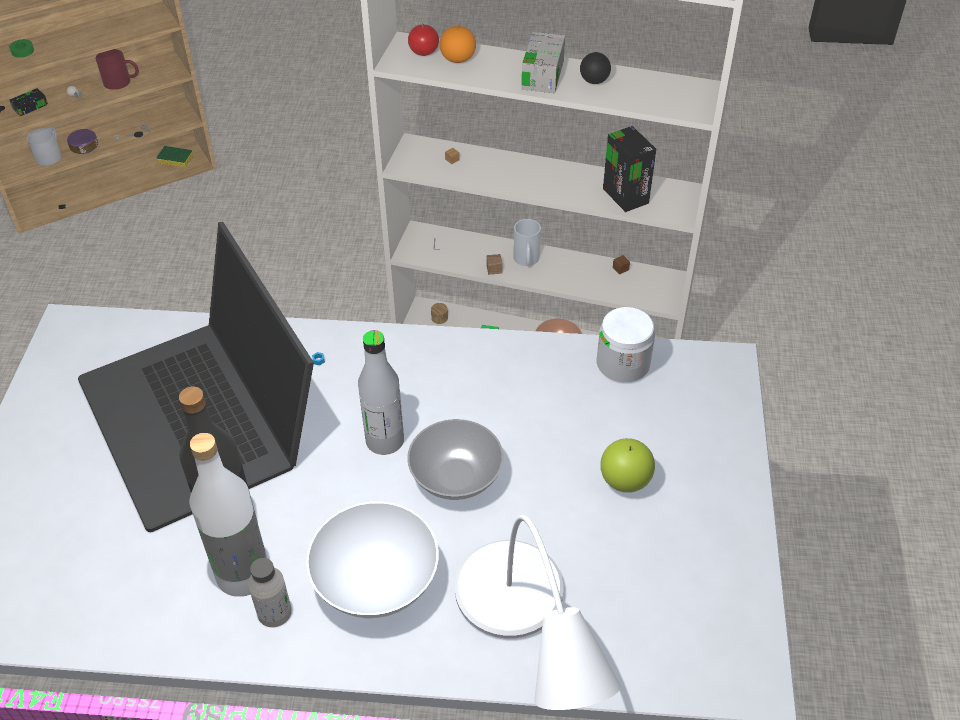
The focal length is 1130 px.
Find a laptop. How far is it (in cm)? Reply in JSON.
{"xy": [233, 380], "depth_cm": 181.7}
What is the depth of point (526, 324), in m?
3.139
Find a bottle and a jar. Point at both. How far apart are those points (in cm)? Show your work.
Bottle: pixel (380, 398), depth: about 163.1 cm
Jar: pixel (625, 344), depth: about 175.7 cm
Gap across the image: about 37.9 cm
Depth gap = 175.7 - 163.1 = 12.6 cm
Distance = sqrt(gap across the image^2 + depth gap^2) = sqrt(37.9^2 + 12.6^2) = 39.9 cm
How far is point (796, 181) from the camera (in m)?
3.567
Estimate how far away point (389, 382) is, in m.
1.625
